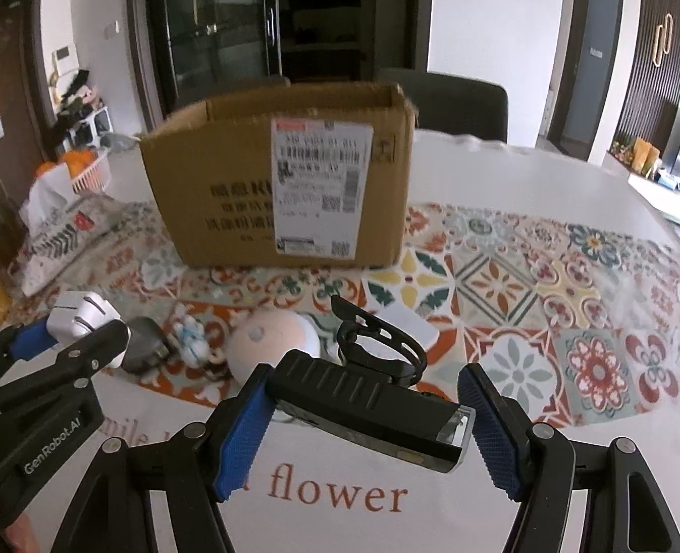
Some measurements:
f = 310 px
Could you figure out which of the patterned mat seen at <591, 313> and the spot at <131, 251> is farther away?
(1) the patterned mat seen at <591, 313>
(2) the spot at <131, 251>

(2)

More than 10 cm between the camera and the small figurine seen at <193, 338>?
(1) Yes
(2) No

(1)

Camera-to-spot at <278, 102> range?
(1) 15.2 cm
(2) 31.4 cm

(2)

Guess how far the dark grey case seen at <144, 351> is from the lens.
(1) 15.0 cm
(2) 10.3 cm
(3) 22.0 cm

(3)

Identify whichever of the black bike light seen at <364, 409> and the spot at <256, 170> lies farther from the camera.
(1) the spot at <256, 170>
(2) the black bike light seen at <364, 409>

(1)

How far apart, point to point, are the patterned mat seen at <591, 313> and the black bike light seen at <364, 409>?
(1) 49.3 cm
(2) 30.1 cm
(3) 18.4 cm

(2)

